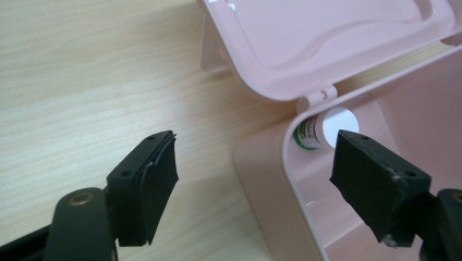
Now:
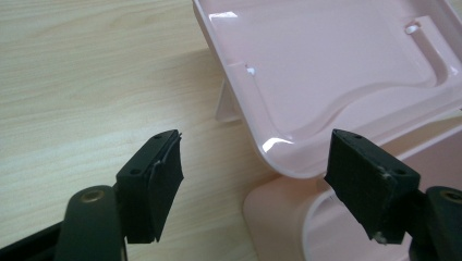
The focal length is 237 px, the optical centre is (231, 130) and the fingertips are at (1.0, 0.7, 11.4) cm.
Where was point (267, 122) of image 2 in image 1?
[251, 57]
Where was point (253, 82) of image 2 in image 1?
[235, 18]
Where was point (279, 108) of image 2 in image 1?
[261, 42]
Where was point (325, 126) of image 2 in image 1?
[307, 59]
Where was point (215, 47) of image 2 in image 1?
out of view
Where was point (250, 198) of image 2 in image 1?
[239, 149]
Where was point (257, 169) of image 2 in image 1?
[246, 121]
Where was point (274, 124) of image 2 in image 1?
[257, 58]
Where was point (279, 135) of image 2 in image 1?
[263, 68]
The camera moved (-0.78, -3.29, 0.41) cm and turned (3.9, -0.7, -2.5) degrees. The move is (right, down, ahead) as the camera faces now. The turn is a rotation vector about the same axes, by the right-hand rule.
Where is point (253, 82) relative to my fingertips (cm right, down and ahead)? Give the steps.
Same point in image 1: (235, 18)
Lens distortion: small
With the camera's turn undone = (235, 18) rotated by (-3.9, 0.7, 2.5) degrees = (242, 37)
Parallax in y = 37 - 82 = -45 px
Pixels from centre = 37 - 130 = -93 px
Depth = (focal length * move down - pixels from centre * move ahead) / parallax = (237 * (-3.29) - (-93) * 0.41) / (-45) = (-779.73 - (-38.13)) / (-45) = -741.6 / (-45) = 16.5 cm
Right of the camera = (x - centre x) * depth / focal length = (253 - 231) * 16.5 / 237 = 1.5 cm
Down from the camera = (y - centre y) * depth / focal length = (82 - 130) * 16.5 / 237 = -3.3 cm
Offset = (right, down, depth) - fingertips = (1.5, -3.3, 16.5) - (1.0, 0.7, 11.4) = (0.5, -4.0, 5.1) cm
Would the fingertips close on that exact spot? no
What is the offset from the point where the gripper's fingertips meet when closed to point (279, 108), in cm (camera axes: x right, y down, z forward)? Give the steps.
Same point in image 1: (261, 42)
Lens distortion: small
With the camera's turn undone = (261, 42) rotated by (-3.9, 0.7, 2.5) degrees = (267, 61)
Parallax in y = 61 - 108 = -47 px
Pixels from centre = 61 - 130 = -69 px
Depth = (focal length * move down - pixels from centre * move ahead) / parallax = (237 * (-3.29) - (-69) * 0.41) / (-47) = (-779.73 - (-28.29)) / (-47) = -751.44 / (-47) = 16.0 cm
Right of the camera = (x - centre x) * depth / focal length = (279 - 231) * 16.0 / 237 = 3.2 cm
Down from the camera = (y - centre y) * depth / focal length = (108 - 130) * 16.0 / 237 = -1.5 cm
Offset = (right, down, depth) - fingertips = (3.2, -1.5, 16.0) - (1.0, 0.7, 11.4) = (2.2, -2.2, 4.6) cm
Would the fingertips close on that exact spot? no
